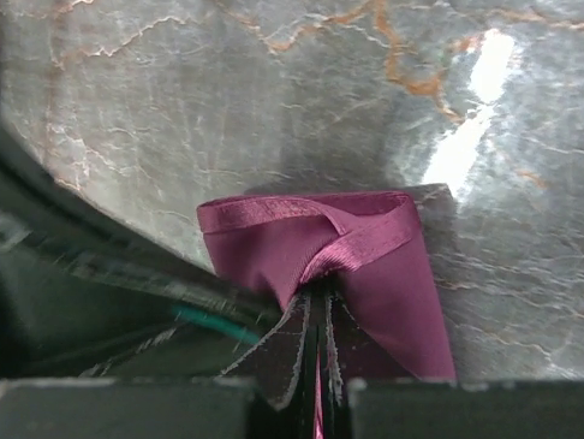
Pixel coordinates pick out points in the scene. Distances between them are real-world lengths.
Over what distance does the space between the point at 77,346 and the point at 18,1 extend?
0.636ft

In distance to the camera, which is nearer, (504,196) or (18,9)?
(504,196)

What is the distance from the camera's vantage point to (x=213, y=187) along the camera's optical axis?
181 mm

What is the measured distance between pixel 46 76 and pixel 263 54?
0.468 ft

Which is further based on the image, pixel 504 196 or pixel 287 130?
pixel 287 130

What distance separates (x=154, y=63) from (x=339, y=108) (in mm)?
85

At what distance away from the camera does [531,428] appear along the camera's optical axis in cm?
3.0

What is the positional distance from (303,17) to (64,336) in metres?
0.106

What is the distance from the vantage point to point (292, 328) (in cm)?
10.5

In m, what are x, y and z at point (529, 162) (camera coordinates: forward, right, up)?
(0.107, 0.056, 0.013)

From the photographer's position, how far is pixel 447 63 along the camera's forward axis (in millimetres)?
113

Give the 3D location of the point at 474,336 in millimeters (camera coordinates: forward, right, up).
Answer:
(128, 51, -33)

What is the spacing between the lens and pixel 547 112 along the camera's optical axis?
0.334ft

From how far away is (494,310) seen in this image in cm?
12.2

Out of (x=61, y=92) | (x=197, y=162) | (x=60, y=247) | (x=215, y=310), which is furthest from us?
(x=61, y=92)

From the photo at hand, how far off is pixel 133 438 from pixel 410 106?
0.358 feet

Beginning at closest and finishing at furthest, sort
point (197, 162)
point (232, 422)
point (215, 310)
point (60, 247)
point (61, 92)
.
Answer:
point (232, 422) < point (60, 247) < point (215, 310) < point (197, 162) < point (61, 92)

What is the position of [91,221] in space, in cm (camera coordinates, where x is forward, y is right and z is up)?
(12.4, -5.1, -0.1)

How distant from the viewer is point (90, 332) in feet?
0.387

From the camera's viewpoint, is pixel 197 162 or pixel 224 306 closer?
pixel 224 306

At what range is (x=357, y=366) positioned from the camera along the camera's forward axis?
3.27 inches

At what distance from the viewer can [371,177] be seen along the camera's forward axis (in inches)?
5.34
